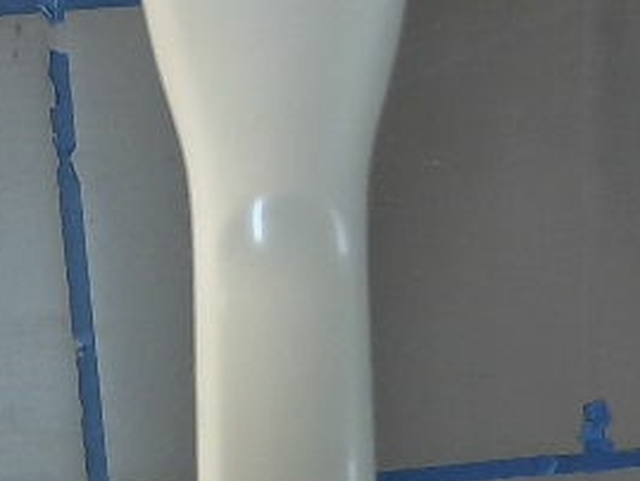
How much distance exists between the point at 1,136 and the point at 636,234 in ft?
0.97

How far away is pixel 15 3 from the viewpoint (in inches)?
18.57

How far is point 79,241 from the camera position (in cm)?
49.7

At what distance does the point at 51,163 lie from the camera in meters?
0.49

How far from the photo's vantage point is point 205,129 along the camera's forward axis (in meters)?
0.14

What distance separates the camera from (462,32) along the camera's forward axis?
0.50 metres

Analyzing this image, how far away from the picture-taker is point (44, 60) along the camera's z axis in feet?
1.57

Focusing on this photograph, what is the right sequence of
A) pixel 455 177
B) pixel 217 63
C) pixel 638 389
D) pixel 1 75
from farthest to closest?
pixel 638 389
pixel 455 177
pixel 1 75
pixel 217 63

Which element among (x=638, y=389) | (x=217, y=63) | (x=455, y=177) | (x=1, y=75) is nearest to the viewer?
(x=217, y=63)

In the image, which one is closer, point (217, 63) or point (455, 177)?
point (217, 63)

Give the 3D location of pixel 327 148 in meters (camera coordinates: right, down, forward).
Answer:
(0.001, -0.012, 0.140)

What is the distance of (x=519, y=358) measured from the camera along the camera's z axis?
536mm

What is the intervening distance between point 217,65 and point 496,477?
1.451ft

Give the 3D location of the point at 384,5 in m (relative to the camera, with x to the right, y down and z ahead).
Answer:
(0.008, -0.030, 0.141)

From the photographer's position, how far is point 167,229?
501mm

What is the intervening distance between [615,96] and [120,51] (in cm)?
22.3

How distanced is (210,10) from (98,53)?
0.36m

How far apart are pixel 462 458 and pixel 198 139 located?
1.398ft

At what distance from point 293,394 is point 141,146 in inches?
14.45

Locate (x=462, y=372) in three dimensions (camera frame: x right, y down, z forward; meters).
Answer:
(0.067, 0.063, 0.534)

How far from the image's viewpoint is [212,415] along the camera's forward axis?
14.1cm

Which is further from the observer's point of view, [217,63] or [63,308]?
[63,308]
